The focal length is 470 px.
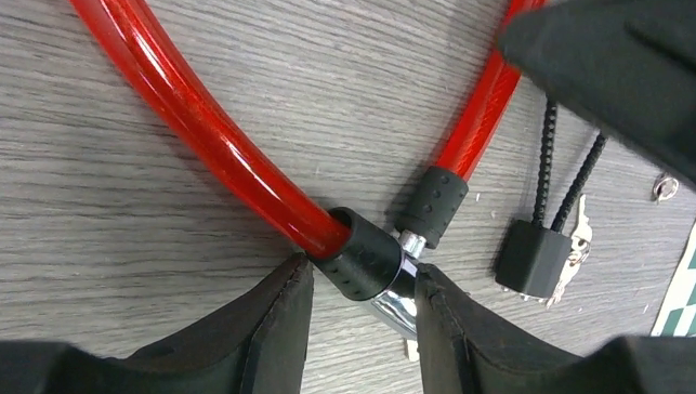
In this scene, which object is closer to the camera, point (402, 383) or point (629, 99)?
point (629, 99)

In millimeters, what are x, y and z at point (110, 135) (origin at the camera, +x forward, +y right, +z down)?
(112, -55, -14)

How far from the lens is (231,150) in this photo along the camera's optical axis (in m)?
0.116

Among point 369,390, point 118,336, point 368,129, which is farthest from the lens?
point 369,390

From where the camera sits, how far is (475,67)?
17.2 centimetres

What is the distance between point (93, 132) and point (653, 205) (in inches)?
12.71

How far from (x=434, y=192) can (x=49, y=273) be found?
0.377 ft

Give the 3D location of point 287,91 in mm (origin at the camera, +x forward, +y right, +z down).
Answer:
(133, -17, -29)

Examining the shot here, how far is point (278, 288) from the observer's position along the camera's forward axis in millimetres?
115

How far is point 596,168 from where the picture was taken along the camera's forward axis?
0.796 ft

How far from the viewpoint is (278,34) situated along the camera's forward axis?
12.7 centimetres

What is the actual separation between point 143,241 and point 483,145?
119mm

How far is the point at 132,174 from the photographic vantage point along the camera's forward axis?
0.117 metres

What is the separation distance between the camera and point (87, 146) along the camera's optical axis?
10.9 cm

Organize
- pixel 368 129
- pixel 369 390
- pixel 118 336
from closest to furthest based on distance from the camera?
pixel 118 336 → pixel 368 129 → pixel 369 390

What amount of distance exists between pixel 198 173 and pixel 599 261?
0.822ft

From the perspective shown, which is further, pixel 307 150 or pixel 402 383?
pixel 402 383

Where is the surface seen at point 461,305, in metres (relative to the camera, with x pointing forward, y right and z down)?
(0.102, 0.025, 0.024)

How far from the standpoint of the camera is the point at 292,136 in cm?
13.8

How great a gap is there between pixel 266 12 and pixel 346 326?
0.359 ft

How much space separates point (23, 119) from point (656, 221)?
35.2 centimetres

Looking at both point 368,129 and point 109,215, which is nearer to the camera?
point 109,215

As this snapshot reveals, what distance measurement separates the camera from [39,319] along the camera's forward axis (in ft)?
0.373
